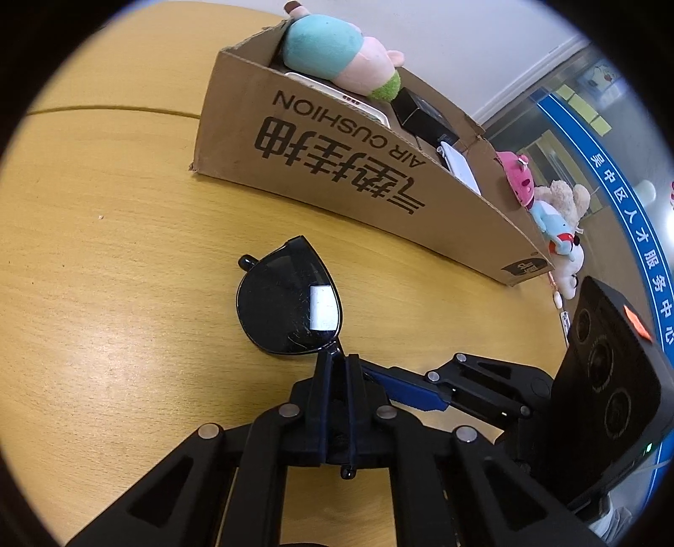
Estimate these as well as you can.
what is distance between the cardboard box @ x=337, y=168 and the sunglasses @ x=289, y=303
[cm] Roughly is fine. The distance is about 9 cm.
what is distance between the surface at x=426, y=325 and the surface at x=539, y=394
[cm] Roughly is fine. The distance is about 11 cm.
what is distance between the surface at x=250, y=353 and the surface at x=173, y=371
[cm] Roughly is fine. The distance is about 4 cm.
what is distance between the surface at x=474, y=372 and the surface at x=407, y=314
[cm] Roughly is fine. The distance is about 7 cm.
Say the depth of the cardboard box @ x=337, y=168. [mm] Estimated at 146 mm.
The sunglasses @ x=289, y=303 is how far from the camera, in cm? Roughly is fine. It's roughly 13 cm from the lens.
